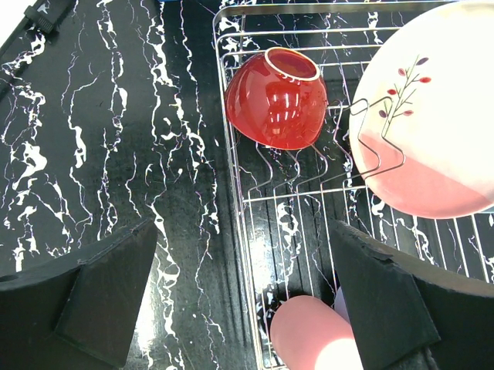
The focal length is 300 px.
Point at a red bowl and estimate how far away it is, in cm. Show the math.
Position in the image: (276, 99)
Opposite edges: (230, 81), (325, 113)
Apparent size = sqrt((325 - 230)^2 + (113 - 81)^2) = 100 px
Actual size ≈ 10.2 cm
Distance = focal length * actual size / apparent size = 300 * 10.2 / 100 = 30.6 cm
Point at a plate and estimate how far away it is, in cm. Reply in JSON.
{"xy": [426, 85], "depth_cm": 30.8}
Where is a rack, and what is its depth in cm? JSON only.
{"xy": [287, 193], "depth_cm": 39.2}
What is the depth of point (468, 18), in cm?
27.3
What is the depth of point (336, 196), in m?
0.40
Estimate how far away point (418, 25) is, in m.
0.31
